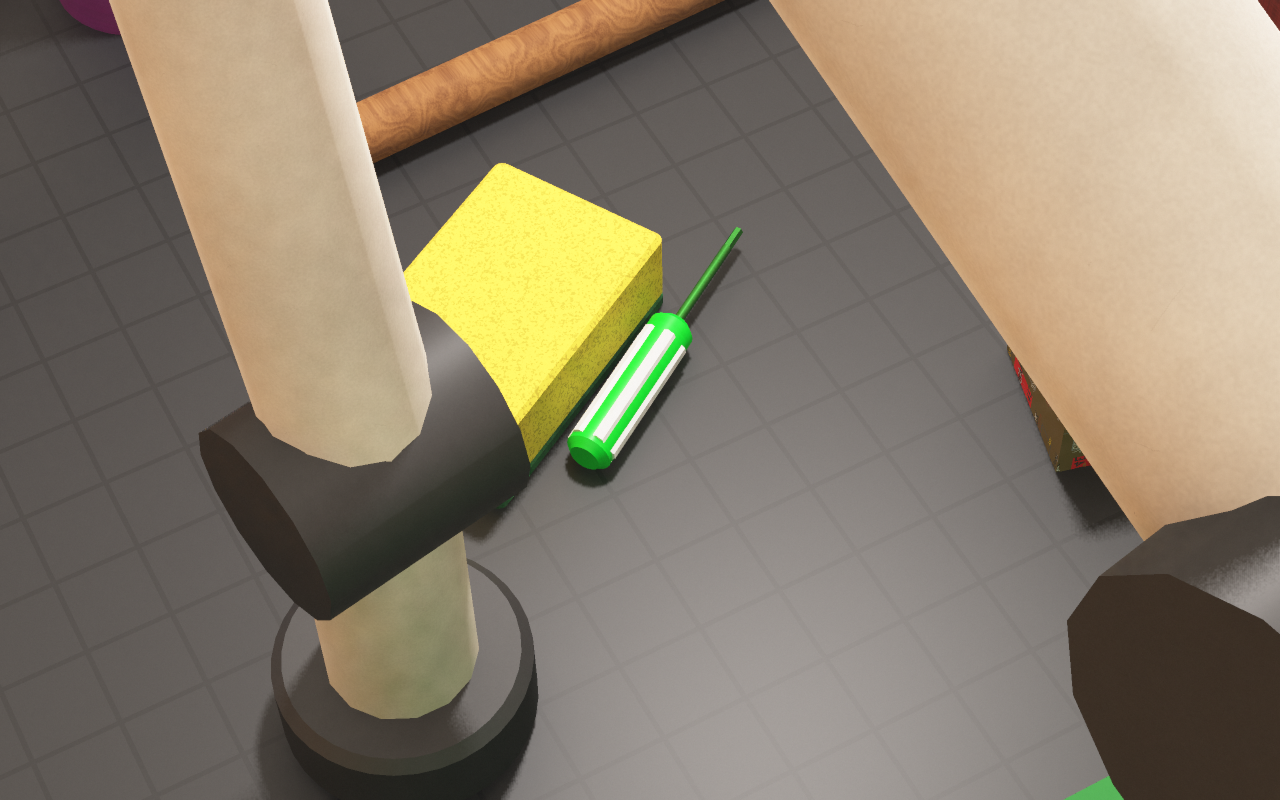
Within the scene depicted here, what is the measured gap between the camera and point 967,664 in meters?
0.880

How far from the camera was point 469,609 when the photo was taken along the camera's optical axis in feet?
2.691

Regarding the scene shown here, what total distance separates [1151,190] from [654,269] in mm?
647

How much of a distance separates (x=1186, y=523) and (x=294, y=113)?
0.367m

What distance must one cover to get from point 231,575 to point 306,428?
0.692 ft

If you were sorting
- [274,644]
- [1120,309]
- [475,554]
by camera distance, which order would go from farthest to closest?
[475,554] > [274,644] > [1120,309]

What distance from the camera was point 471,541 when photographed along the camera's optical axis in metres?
0.914

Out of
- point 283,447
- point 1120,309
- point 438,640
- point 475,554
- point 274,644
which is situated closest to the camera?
point 1120,309

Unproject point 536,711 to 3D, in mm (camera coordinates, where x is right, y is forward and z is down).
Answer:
(-35, 868, 106)

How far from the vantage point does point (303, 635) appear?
0.852 m

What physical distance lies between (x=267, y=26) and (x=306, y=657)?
291 mm

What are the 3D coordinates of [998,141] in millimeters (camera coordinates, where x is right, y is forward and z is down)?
(44, 313, -32)

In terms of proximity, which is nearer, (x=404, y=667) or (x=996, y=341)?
(x=404, y=667)

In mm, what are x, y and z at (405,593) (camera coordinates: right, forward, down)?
(-71, 773, 59)

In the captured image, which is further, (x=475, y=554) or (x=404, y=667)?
(x=475, y=554)

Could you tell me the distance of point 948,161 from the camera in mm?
319

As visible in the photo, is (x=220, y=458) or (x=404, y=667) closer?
(x=220, y=458)

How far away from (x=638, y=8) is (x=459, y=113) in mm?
87

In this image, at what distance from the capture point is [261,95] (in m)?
0.628

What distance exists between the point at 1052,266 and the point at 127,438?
0.676m

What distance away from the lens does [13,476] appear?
3.068 feet

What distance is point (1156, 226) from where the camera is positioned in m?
0.307

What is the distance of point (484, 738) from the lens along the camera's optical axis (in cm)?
83.1
